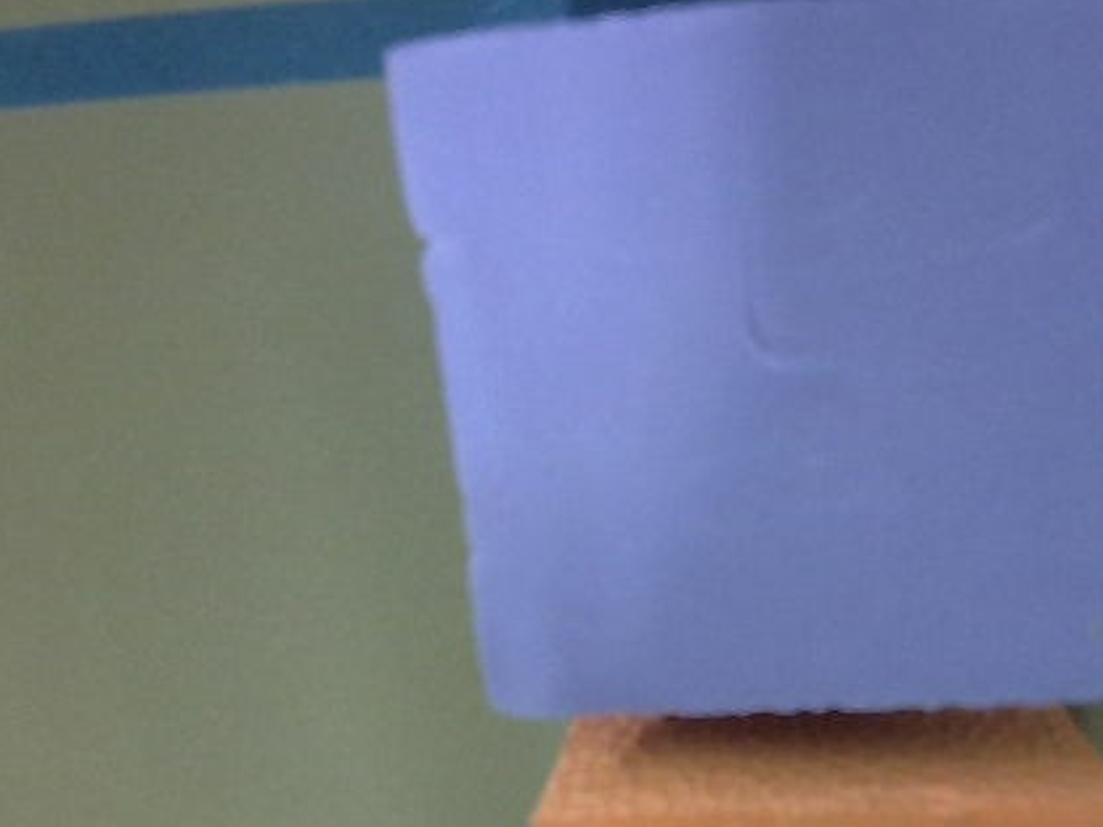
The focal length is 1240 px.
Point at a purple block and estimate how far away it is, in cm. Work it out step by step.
Pixel: (778, 258)
Endpoints: (761, 1), (790, 708)
Span in pixels = √((790 - 761)² + (708 - 1)²) = 708 px
Real span ≈ 5.9 cm
Depth = focal length · real span / span in pixels = 1240 · 5.9 / 708 = 10.3 cm
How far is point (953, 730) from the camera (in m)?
0.131
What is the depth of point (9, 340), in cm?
17.9
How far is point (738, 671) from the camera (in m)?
0.113
